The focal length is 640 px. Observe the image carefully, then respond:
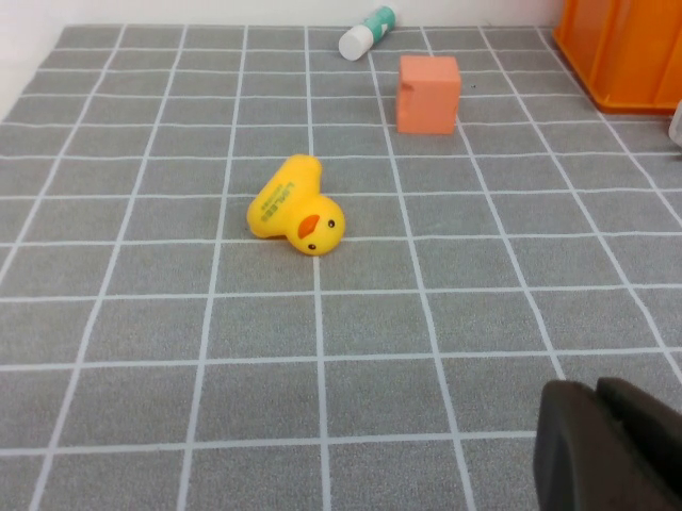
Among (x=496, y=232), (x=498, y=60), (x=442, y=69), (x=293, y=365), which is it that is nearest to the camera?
(x=293, y=365)

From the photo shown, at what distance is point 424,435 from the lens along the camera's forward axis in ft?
0.791

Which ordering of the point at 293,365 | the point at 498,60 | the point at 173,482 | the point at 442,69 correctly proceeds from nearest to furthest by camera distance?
the point at 173,482
the point at 293,365
the point at 442,69
the point at 498,60

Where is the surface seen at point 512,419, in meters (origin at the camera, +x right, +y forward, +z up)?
(0.067, 0.247, -0.060)

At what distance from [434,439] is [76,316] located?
0.536ft

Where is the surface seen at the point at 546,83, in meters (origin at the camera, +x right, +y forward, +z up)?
(0.154, 0.479, 0.134)

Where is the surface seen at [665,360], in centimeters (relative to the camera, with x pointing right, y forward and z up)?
(13.7, 27.2, -4.0)

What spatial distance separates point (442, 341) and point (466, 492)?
70 mm

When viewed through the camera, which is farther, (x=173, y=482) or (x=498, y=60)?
(x=498, y=60)

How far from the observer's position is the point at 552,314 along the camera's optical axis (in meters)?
0.291

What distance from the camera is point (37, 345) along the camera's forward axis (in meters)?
0.272

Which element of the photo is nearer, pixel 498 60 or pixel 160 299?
pixel 160 299

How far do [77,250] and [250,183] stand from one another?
0.101 meters

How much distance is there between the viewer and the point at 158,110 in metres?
0.437

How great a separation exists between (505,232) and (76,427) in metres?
0.223

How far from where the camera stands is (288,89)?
0.466 metres

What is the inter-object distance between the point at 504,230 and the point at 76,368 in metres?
0.217

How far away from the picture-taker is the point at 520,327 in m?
0.285

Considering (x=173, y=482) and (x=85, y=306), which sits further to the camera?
(x=85, y=306)

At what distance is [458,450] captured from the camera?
0.776 ft

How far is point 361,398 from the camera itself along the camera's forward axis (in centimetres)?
25.3

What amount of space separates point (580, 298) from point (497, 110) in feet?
0.628

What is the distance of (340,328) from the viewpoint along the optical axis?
28.2 cm
